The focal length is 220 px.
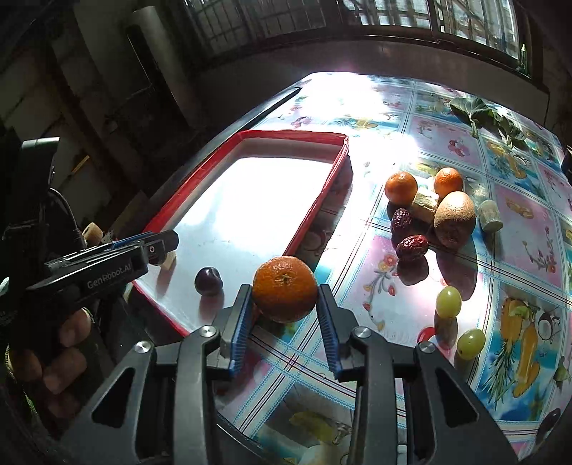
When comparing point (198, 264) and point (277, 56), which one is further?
point (277, 56)

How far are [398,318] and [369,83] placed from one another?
0.557m

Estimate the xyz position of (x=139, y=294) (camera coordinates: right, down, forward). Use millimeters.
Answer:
(-188, 76, 236)

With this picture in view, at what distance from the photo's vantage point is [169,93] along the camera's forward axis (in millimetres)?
1340

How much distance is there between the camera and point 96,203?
4.405 ft

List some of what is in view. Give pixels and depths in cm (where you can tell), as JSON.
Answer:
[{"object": "dark plum", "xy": [208, 280], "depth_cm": 19.1}, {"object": "patterned tablecloth", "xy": [518, 250]}, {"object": "brown kiwi-looking fruit", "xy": [454, 218], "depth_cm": 14.5}]

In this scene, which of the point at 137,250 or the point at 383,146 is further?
the point at 383,146

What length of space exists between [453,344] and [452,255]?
8.5 cm

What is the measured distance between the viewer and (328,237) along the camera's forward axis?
21.5cm

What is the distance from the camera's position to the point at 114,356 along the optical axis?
18.2 centimetres

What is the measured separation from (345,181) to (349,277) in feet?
0.416

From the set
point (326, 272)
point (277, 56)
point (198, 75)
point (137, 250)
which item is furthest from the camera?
point (198, 75)

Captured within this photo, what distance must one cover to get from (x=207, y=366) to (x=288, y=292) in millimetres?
53

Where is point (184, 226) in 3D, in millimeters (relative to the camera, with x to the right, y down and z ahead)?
(-138, -13, 285)

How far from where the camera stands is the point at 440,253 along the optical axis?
0.557ft

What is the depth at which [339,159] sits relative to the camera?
0.780 ft

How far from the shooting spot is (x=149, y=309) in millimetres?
217

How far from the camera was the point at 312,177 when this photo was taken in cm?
27.2
